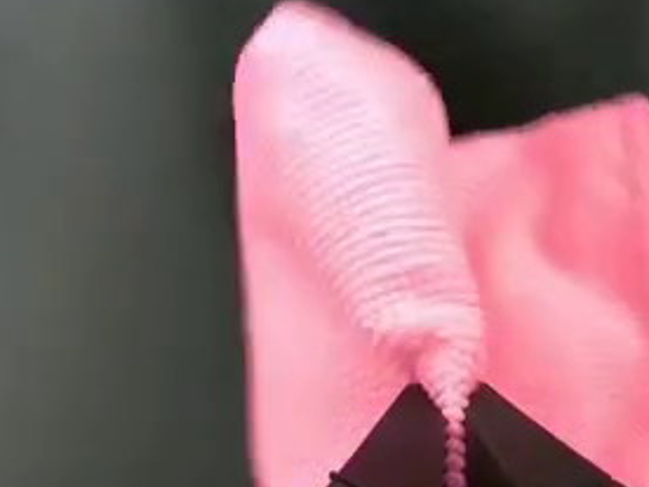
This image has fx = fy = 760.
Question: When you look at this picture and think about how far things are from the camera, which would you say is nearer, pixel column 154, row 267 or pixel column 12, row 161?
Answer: Pixel column 154, row 267, I think.

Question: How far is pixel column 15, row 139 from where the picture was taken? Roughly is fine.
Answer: 227 millimetres.

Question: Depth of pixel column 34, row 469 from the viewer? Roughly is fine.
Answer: The camera is 176 millimetres from pixel column 34, row 469.

